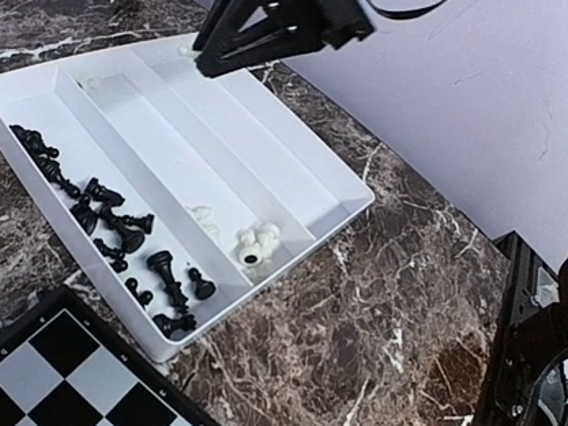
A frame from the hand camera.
Looking from the camera, how much further away is the spot at pixel x=454, y=176 than the spot at pixel x=97, y=260? I need it in meters. No need to be exact. 0.37 metres
Where along the depth axis is the spot at pixel x=277, y=334, counting from the camera? I need it in meters. No need to be exact. 0.34 metres
Could you estimate how far the spot at pixel x=233, y=123 is from the camera? I need it in meters. No need to be exact. 0.47 metres
